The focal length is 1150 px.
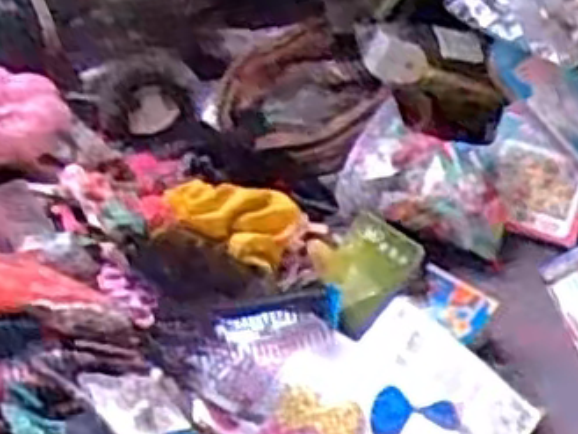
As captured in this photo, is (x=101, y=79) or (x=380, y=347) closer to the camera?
(x=380, y=347)

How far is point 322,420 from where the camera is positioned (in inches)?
28.85

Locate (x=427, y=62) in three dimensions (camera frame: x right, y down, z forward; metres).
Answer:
(0.119, -0.133, 0.982)

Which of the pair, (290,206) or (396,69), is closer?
(290,206)

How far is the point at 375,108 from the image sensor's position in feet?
3.085

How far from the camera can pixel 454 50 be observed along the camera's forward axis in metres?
0.984

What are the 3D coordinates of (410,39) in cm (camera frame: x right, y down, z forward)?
(10.3, -15.1, 97.6)

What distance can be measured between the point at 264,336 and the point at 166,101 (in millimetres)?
352

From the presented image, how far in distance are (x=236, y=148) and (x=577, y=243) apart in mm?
282

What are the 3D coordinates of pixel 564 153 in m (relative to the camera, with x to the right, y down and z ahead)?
(0.226, -0.052, 0.932)

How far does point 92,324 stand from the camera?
0.761 metres

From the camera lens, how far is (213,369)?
75.6cm

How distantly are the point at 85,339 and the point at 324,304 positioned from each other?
0.160m

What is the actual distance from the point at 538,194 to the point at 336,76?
23.1cm

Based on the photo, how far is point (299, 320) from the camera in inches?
30.74

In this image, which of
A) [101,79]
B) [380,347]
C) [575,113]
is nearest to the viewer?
[380,347]

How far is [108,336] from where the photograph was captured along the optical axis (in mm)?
758

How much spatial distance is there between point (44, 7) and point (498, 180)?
0.463 meters

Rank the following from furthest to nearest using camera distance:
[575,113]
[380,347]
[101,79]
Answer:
[101,79]
[575,113]
[380,347]

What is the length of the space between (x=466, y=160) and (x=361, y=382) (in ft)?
0.784

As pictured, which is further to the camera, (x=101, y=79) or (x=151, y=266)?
(x=101, y=79)

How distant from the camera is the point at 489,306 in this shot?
818 millimetres

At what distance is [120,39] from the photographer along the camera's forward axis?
45.57 inches
